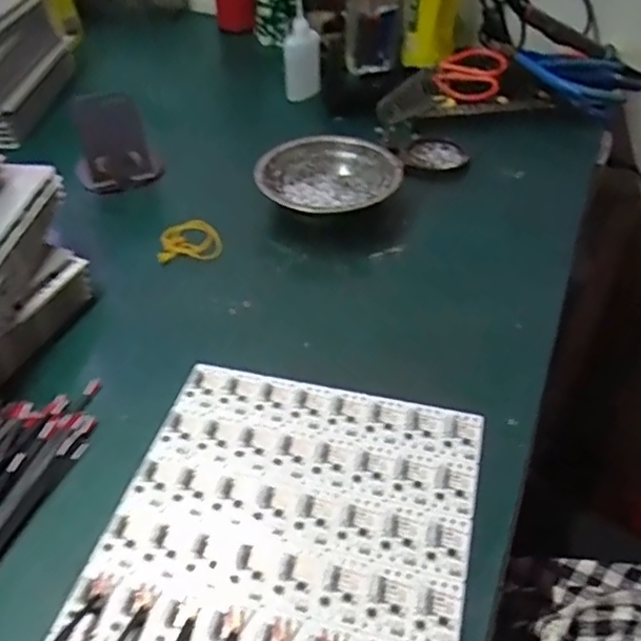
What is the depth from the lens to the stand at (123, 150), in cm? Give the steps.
Edges: (116, 94), (116, 192)
True span across the view ≈ 9.2 cm
Apparent span = 192 - 94 = 98 px
Focal length ≈ 650 px
Depth = focal length · true span / apparent span = 650 · 9.2 / 98 = 61.0 cm
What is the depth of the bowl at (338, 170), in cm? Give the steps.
Edges: (253, 175), (403, 175)
True span across the view ≈ 13.8 cm
Apparent span = 403 - 253 = 150 px
Depth = focal length · true span / apparent span = 650 · 13.8 / 150 = 59.8 cm
